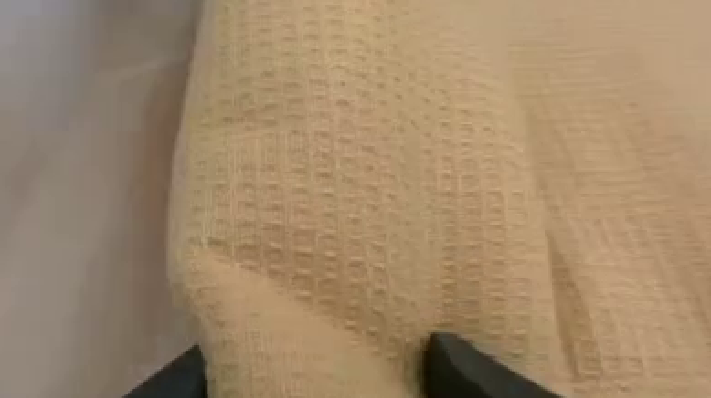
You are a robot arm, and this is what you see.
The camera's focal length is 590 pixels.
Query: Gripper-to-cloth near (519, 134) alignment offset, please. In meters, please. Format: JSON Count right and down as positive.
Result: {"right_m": 0.046, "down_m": -0.035}
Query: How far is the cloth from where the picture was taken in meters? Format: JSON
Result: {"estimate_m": 0.138}
